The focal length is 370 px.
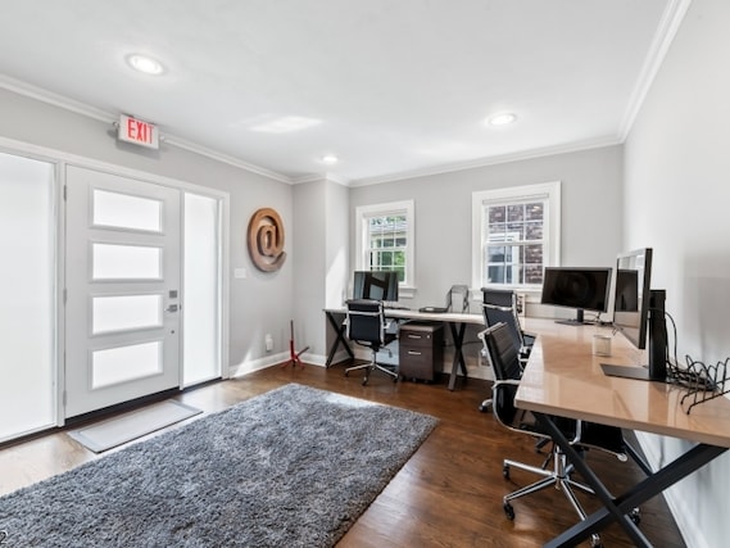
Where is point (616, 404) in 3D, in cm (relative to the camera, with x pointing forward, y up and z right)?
(143, -49, 93)

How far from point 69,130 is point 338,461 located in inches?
124

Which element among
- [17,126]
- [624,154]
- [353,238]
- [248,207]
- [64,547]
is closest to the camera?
[64,547]

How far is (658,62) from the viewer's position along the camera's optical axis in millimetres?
2305

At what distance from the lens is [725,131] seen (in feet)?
5.06

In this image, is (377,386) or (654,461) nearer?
(654,461)

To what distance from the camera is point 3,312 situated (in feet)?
8.22

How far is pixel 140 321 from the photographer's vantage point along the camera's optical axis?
330 centimetres

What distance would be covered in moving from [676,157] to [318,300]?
3679 mm

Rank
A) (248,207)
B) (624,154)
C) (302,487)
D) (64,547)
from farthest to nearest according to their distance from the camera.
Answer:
(248,207) > (624,154) > (302,487) > (64,547)

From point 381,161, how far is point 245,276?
2.07 m

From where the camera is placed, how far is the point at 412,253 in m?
4.73

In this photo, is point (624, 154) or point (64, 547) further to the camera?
point (624, 154)

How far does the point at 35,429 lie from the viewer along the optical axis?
2.64 meters

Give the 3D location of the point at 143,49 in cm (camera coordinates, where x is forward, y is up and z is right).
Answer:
(217, 134, -132)

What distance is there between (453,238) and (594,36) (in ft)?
8.18

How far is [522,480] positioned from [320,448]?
4.17 feet

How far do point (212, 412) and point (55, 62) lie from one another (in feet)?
8.96

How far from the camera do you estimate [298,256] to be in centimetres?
499

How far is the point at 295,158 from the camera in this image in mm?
4161

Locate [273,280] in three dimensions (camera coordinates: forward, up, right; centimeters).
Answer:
(474, -8, -117)

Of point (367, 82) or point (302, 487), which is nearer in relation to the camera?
point (302, 487)

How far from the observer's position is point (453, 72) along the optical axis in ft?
8.17
